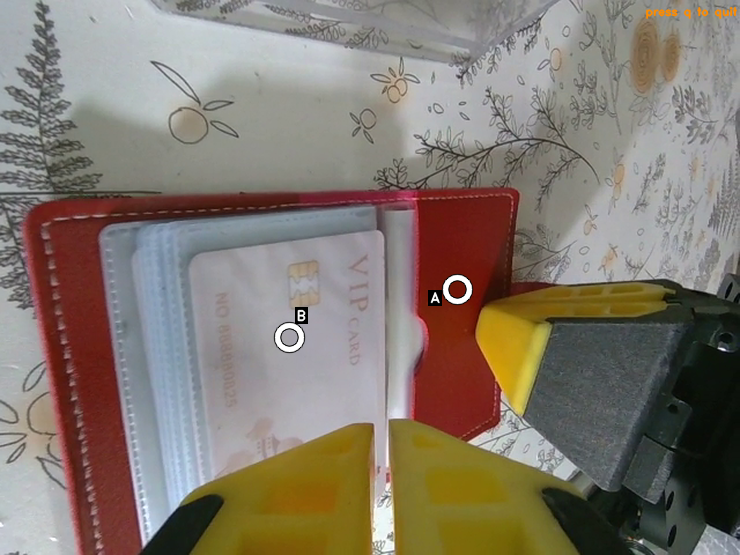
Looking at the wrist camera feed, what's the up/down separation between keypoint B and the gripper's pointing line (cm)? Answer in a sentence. To bring the jaws onto keypoint B vertically in the wrist view, the gripper should travel 1.0 centimetres up.
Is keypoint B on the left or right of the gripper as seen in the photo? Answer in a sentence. Relative to my fingers, keypoint B is on my left.
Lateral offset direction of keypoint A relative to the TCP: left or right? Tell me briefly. Keypoint A is positioned to the gripper's right.
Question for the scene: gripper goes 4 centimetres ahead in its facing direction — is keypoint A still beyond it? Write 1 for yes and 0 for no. 1
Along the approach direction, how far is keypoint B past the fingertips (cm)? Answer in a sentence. For the fingertips to be even with keypoint B, the arm must advance 2.5 centimetres.
